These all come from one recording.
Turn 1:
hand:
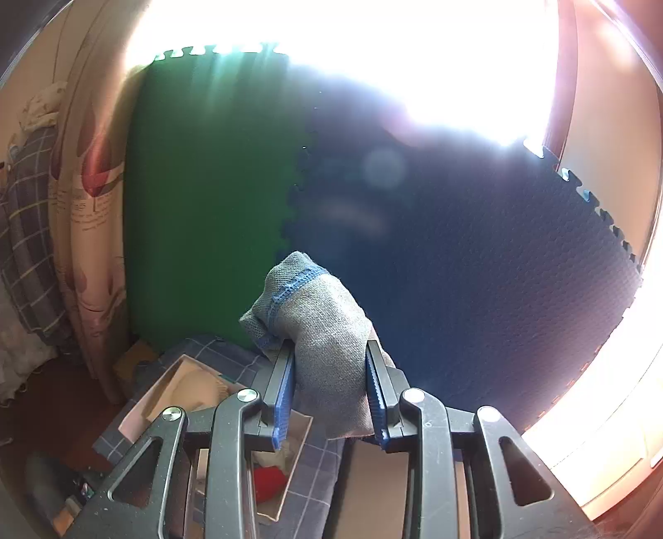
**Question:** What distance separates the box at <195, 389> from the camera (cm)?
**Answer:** 38.8 centimeters

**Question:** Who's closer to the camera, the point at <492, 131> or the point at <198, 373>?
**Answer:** The point at <492, 131>

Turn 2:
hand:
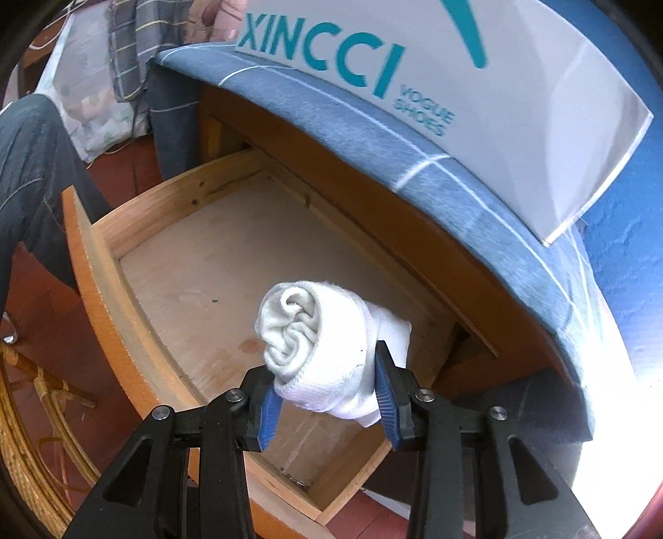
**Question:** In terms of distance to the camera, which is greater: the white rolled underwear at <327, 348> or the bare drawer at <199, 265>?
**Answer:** The bare drawer

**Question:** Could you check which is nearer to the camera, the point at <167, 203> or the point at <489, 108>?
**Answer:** The point at <489, 108>

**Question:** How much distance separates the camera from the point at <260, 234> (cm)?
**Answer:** 32.8 centimeters

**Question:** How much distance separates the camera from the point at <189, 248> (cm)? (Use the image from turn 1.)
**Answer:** 59.0 centimeters

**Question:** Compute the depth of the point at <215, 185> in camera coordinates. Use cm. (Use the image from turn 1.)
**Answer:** 50.1 centimeters

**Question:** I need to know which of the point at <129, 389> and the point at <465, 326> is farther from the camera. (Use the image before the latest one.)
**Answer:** The point at <129, 389>

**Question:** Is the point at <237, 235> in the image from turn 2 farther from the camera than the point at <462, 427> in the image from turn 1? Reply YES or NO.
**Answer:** YES

